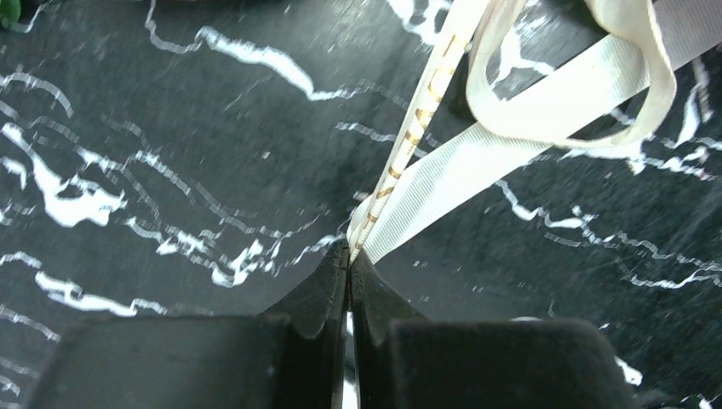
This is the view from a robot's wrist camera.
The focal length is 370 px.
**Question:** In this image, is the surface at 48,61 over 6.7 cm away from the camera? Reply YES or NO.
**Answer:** YES

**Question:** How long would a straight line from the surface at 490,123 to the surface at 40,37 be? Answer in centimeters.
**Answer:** About 17.9 cm, straight-line.

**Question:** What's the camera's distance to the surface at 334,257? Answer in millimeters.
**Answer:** About 123 mm from the camera.

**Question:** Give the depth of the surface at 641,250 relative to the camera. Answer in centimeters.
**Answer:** Its depth is about 15.6 cm.

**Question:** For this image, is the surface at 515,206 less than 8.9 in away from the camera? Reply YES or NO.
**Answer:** YES

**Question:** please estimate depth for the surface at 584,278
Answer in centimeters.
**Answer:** About 16.3 cm from the camera.

